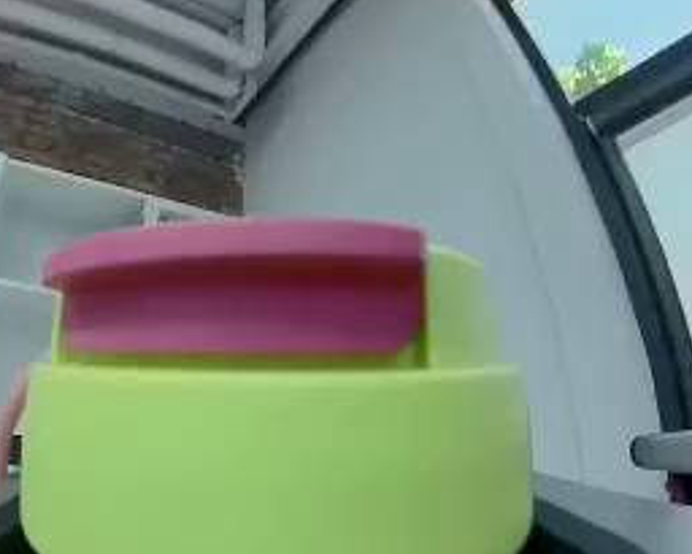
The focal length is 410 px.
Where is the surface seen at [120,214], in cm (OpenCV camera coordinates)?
(-65.7, -18.6, 106.8)

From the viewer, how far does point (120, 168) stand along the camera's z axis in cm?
134.9

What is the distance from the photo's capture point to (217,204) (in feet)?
5.299

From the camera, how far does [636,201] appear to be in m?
0.880

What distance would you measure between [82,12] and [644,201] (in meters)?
1.803

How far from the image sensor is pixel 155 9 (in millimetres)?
1117

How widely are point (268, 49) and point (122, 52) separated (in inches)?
24.33

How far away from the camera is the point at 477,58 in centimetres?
90.9

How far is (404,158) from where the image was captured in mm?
1073

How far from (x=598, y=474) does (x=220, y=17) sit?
6.630 ft

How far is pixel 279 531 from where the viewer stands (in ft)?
0.145

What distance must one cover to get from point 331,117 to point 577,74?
2.582 feet

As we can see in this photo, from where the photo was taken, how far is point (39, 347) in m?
0.905

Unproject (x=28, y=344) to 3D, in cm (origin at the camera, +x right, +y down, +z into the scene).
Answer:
(-84.8, 19.0, 88.6)

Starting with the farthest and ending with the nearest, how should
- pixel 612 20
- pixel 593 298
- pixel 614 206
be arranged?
pixel 612 20 → pixel 614 206 → pixel 593 298

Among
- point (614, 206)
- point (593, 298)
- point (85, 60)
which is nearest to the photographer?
point (593, 298)

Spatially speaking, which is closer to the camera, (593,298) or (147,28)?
(593,298)

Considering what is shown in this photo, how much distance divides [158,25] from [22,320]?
1050mm

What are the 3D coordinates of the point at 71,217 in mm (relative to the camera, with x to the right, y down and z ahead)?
(-809, -180, 1032)

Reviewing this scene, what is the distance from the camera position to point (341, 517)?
46 mm

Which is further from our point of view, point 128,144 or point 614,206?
point 128,144

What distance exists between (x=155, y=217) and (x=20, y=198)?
0.405 meters

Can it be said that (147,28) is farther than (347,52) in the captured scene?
No
